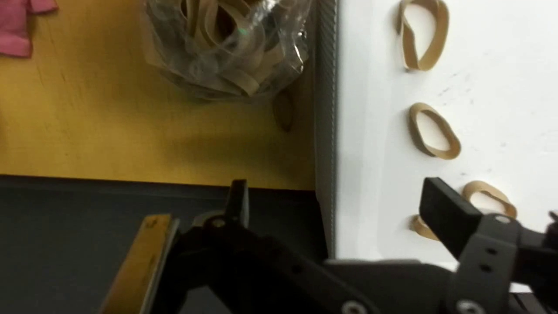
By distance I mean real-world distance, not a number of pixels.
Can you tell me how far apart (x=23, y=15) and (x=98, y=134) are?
160 mm

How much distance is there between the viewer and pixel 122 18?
375 mm

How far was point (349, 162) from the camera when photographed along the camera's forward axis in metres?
0.271

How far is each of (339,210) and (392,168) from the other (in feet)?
0.202

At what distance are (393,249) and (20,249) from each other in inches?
19.62

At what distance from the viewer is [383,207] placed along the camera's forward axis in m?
0.295

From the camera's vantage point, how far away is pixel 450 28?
21.3cm

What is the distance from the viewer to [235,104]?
0.417 m

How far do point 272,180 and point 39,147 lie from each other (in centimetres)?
34.4

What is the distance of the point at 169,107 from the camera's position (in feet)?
1.398

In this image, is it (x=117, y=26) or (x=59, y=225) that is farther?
(x=59, y=225)

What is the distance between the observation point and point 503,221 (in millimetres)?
115

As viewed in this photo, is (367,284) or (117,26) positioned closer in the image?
(367,284)

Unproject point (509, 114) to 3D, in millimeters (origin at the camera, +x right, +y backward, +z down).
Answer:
(173, -242, -34)

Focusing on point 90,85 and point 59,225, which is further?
point 59,225

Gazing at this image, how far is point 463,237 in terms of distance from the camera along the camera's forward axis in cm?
12.8

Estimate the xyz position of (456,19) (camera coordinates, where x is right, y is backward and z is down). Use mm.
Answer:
(116, -210, -91)
